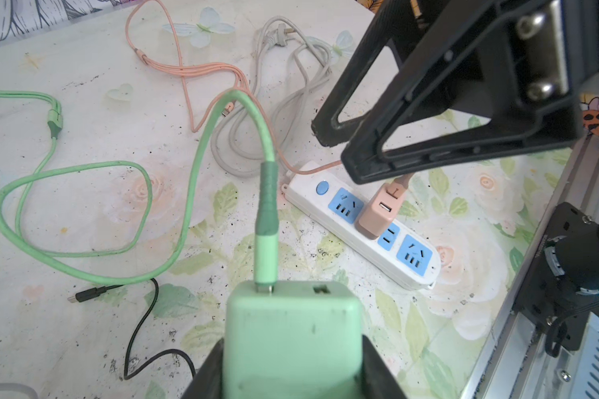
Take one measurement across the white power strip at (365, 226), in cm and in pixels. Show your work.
Physical size ≈ 18.9 cm
Opposite edges: (297, 174), (436, 280)
Apparent size = √((436 − 297)² + (280 − 174)²) = 175 px
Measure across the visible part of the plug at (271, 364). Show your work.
Physical size ≈ 3.9 cm
Opposite edges: (222, 364), (362, 364)
Apparent size = 362 − 222 = 140 px
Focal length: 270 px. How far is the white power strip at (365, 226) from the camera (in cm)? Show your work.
Depth = focal length × physical size ÷ apparent size = 270 × 18.9 ÷ 175 = 29.2 cm
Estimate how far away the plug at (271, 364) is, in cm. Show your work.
Depth = focal length × physical size ÷ apparent size = 270 × 3.9 ÷ 140 = 7.5 cm
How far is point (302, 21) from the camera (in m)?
0.527
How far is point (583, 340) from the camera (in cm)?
31.1
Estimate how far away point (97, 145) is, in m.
0.336
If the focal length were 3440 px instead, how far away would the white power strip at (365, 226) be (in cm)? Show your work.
Depth = focal length × physical size ÷ apparent size = 3440 × 18.9 ÷ 175 = 371.5 cm
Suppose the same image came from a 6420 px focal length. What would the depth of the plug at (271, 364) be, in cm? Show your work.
Depth = focal length × physical size ÷ apparent size = 6420 × 3.9 ÷ 140 = 178.8 cm
